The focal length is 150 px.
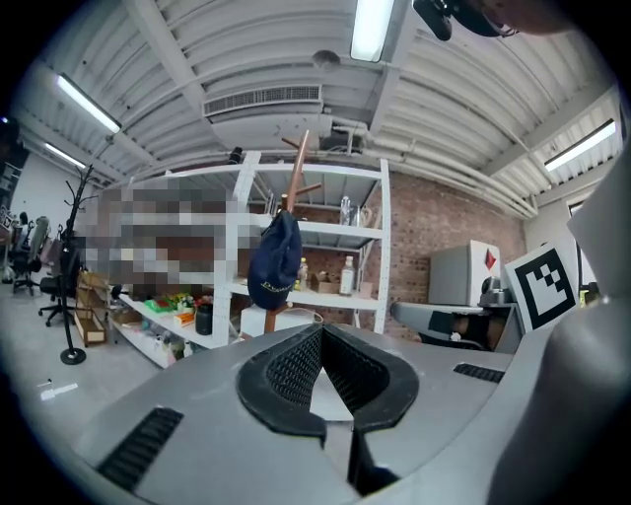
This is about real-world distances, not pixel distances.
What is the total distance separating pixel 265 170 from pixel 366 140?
3.903ft

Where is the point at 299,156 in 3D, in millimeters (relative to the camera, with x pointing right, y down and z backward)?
(-71, -353, -496)

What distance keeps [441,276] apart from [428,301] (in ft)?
1.206

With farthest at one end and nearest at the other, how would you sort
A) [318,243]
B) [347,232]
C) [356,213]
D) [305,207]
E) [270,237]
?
[305,207] → [318,243] → [356,213] → [347,232] → [270,237]

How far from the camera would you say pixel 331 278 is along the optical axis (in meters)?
1.018

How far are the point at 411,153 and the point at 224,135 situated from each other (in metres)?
2.152

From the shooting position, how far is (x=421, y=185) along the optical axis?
1625 mm

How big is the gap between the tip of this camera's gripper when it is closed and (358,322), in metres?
1.314

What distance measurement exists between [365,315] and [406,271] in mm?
644

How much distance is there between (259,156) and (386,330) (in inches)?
77.68

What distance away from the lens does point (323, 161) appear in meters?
1.660

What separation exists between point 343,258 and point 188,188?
1801mm

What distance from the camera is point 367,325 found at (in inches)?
54.77

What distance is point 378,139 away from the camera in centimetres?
122.7

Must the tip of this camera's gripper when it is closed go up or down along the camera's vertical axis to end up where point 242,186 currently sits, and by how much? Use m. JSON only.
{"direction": "up", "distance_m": 0.498}

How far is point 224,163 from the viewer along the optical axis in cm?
168.8

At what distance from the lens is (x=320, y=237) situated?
1125mm

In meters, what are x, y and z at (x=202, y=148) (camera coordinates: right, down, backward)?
(-1.882, -1.679, -1.775)

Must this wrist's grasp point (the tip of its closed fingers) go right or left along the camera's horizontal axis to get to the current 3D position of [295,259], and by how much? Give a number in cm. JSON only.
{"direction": "left", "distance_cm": 6.4}

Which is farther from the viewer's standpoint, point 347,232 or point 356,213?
point 356,213

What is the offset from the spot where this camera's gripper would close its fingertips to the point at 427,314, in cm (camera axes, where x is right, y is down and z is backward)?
(10.1, 0.9, -1.3)

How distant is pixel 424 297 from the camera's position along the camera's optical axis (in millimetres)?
1421

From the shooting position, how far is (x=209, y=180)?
111.6cm

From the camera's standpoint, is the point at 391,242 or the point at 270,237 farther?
the point at 391,242

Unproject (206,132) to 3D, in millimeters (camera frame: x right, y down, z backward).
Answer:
(-1608, -1713, -1501)

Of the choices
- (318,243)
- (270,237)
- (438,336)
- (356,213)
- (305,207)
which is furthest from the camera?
(305,207)
